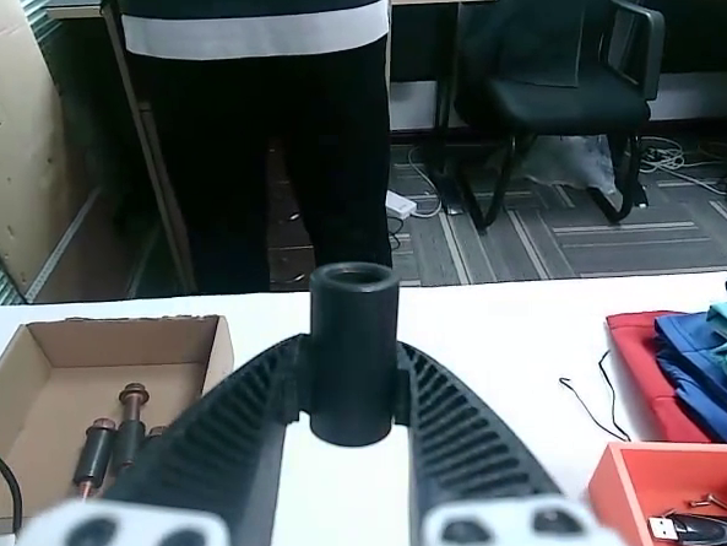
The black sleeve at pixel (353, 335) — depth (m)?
about 0.131 m
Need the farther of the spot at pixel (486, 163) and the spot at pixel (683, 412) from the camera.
the spot at pixel (486, 163)
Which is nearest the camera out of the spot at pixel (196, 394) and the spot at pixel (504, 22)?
the spot at pixel (196, 394)
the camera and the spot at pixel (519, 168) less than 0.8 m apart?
nope
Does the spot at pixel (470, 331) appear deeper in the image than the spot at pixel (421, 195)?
nope
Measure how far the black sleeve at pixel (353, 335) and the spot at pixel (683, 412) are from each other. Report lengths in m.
about 0.336 m
